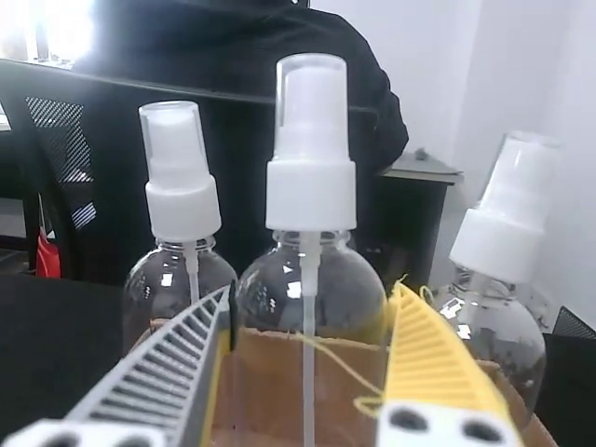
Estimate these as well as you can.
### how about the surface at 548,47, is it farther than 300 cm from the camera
No.

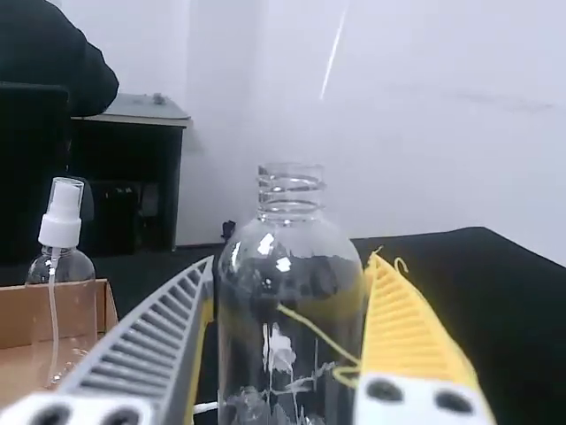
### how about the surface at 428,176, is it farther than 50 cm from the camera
Yes.

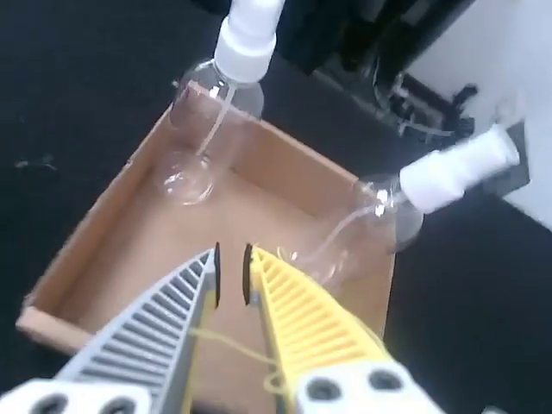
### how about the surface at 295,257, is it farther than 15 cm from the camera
Yes.

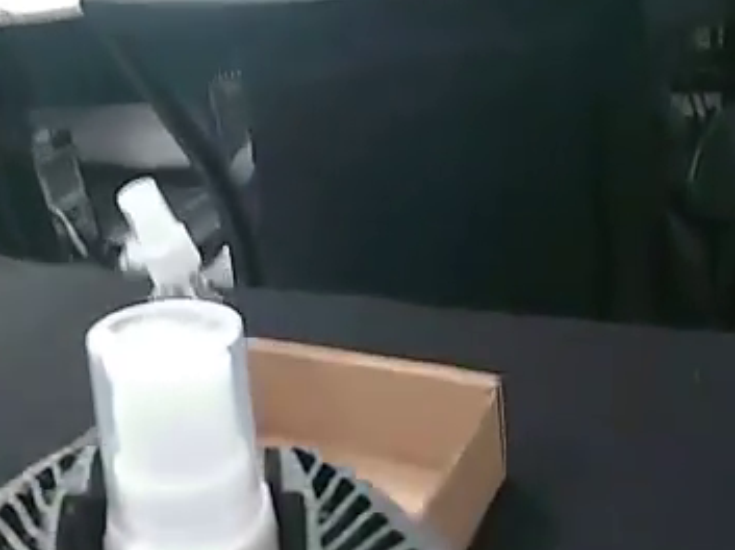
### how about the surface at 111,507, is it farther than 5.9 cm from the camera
Yes.

